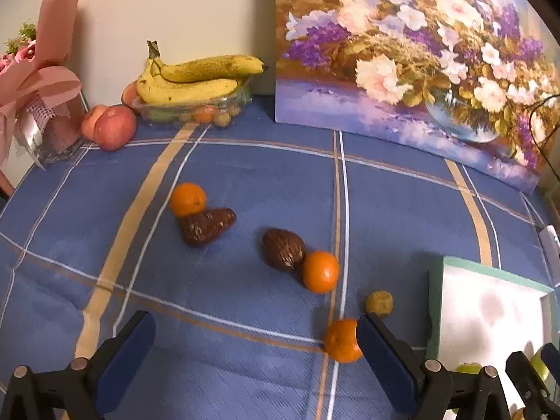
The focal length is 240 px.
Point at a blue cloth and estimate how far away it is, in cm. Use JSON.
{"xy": [224, 397], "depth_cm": 16.5}
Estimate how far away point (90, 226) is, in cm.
25.7
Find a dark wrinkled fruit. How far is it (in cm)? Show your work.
Pixel: (202, 228)
Edge pixels: (182, 234), (235, 219)
Span in pixels = sqrt((235 - 182)^2 + (234 - 219)^2) = 55 px
Real span ≈ 5.4 cm
Depth = focal length * real span / span in pixels = 240 * 5.4 / 55 = 23.6 cm
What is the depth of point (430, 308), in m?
0.182
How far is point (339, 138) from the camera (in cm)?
31.2
